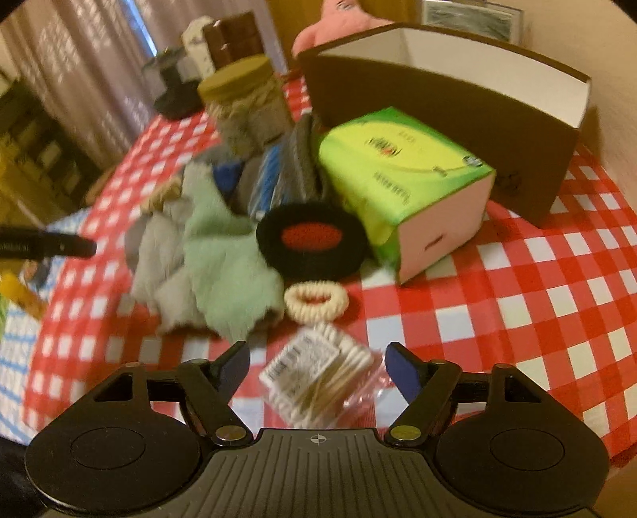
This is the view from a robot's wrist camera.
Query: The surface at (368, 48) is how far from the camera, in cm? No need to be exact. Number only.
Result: 37
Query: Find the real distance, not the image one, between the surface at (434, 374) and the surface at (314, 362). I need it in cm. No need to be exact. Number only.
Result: 11
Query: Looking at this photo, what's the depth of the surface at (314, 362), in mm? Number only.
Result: 187
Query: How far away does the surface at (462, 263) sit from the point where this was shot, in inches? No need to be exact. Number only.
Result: 9
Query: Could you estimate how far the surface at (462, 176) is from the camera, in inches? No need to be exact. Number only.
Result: 7
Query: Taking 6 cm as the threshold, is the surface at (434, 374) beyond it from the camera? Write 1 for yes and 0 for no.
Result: 1
